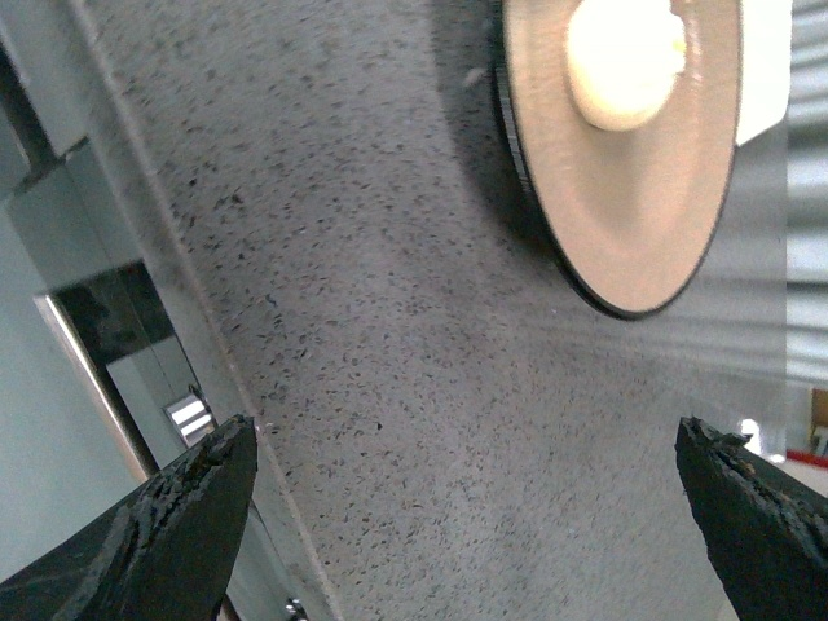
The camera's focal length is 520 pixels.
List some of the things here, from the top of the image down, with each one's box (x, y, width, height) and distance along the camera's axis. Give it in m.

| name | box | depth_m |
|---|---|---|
| brown plate | [496, 0, 244, 318] | 0.254 |
| pale yellow round food | [567, 0, 119, 131] | 0.195 |

